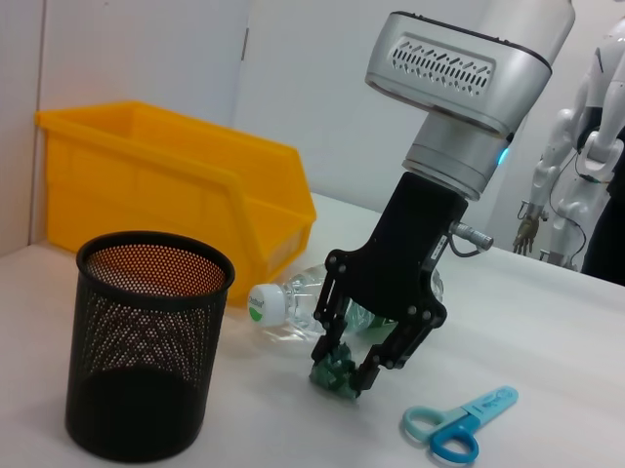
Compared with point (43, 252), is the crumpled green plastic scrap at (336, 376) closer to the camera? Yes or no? Yes.
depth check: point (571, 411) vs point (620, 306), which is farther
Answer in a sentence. Ranking point (571, 411) and point (620, 306) by depth, the farther comes out as point (620, 306).
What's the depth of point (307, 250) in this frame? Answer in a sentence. The camera is separated from point (307, 250) by 661 millimeters.
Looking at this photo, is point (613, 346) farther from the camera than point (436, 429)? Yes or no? Yes.
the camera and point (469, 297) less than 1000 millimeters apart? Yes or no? Yes.
